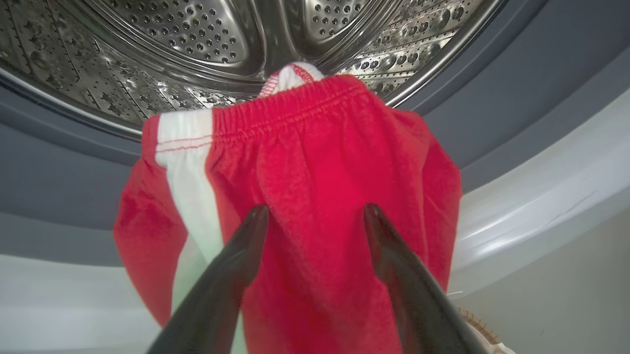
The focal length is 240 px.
Operator: What distance separates point (531, 314) from the camera? [centimeters] Tell me briefly.
Robot: 41 cm or so.
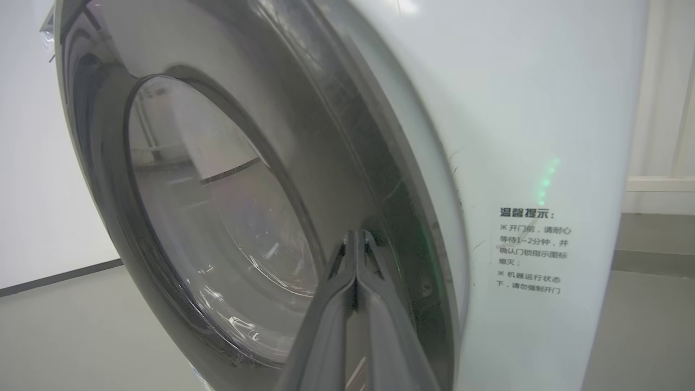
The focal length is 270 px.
Operator: What distance separates point (57, 229) from the camera? [centimeters] Tell me briefly.
Robot: 131 cm or so.
